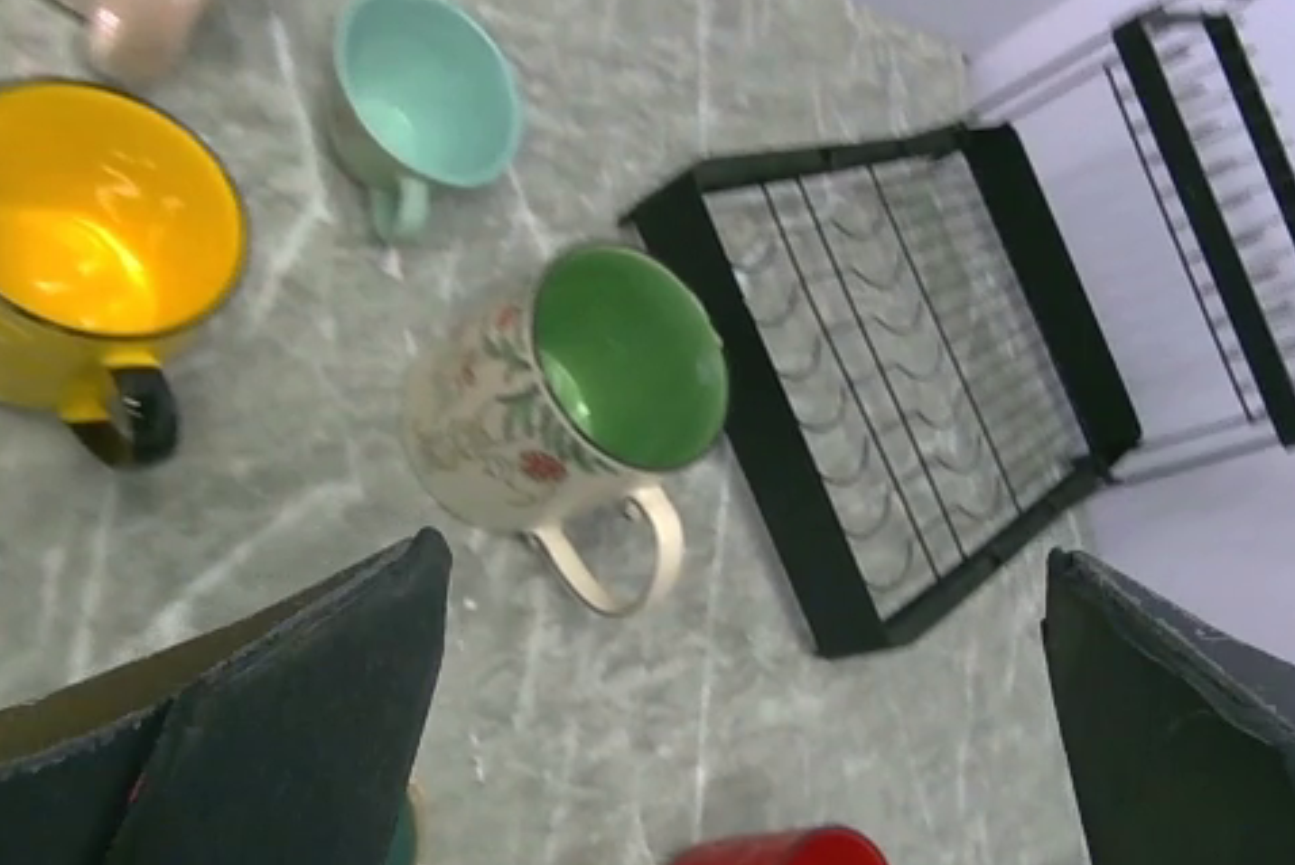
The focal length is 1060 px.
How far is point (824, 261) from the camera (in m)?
0.708
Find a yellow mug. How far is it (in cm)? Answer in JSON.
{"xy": [88, 223], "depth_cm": 38.2}
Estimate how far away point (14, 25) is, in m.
0.405
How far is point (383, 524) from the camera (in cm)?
45.4
